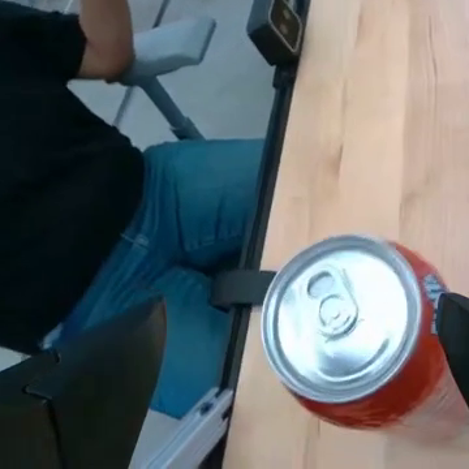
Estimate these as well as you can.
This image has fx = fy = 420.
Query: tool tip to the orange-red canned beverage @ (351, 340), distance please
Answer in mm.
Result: 25 millimeters
